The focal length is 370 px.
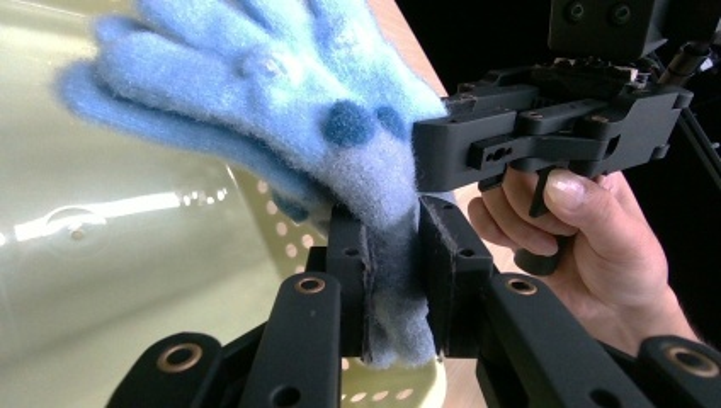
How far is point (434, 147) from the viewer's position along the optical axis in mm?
116

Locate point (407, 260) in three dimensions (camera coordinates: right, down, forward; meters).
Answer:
(0.012, 0.015, 0.093)

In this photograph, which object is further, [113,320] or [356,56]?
[113,320]

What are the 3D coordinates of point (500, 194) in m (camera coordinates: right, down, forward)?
(0.077, -0.005, 0.199)

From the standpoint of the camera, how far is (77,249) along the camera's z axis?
169 millimetres

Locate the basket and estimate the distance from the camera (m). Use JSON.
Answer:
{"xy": [109, 281], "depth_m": 0.174}

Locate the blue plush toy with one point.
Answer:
(281, 102)

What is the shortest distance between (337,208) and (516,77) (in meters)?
0.140

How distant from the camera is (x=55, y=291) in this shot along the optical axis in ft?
0.518

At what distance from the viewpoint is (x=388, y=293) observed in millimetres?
93

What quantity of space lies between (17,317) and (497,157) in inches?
7.69

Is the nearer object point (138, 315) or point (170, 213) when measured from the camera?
point (138, 315)

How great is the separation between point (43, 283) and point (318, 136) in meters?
0.152

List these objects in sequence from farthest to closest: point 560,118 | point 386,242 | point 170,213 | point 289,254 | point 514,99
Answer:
point 289,254, point 170,213, point 514,99, point 560,118, point 386,242

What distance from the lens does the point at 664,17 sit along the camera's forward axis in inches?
6.02

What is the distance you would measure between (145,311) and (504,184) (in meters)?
0.192

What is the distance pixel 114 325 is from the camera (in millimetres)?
168

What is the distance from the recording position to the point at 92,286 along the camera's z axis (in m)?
0.168

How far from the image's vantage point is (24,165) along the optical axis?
0.548 feet
